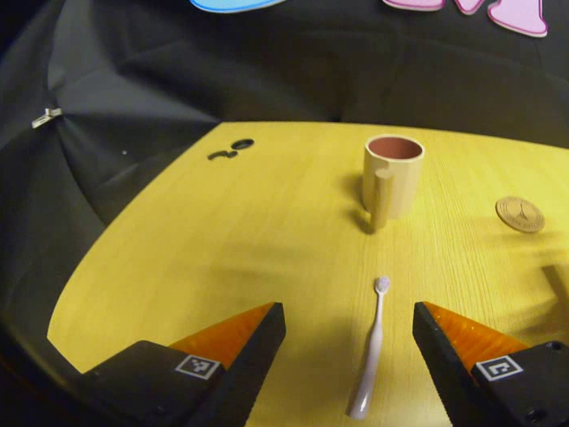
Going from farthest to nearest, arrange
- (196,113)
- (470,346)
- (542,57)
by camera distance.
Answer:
(196,113), (542,57), (470,346)

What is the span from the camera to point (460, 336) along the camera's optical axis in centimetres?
8.9

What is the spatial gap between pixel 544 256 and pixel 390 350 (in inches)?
10.34

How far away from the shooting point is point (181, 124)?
61.7 centimetres

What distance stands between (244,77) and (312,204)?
0.382 m

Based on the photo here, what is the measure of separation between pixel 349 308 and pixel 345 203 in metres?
0.184

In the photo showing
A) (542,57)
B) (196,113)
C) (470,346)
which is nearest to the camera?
(470,346)

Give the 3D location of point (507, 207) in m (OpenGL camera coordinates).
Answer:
(0.343, 0.002, -0.294)

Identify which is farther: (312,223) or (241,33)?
(241,33)

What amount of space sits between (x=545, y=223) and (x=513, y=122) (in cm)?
33.6

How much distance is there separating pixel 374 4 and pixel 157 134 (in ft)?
1.981

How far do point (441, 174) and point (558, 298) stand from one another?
0.315 metres

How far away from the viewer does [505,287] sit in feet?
0.677

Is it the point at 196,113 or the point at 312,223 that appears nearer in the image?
the point at 312,223

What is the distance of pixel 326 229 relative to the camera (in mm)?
339

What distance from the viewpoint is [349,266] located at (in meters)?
0.286

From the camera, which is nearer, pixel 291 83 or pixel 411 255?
pixel 411 255

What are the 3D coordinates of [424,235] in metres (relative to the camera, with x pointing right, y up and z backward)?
(0.178, -0.035, -0.298)

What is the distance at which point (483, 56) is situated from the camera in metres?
0.302

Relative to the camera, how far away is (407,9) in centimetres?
28.4

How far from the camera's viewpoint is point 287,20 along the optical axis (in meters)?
0.371

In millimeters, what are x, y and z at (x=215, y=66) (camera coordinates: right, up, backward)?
(-184, 367, -493)

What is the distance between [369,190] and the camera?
0.325 metres
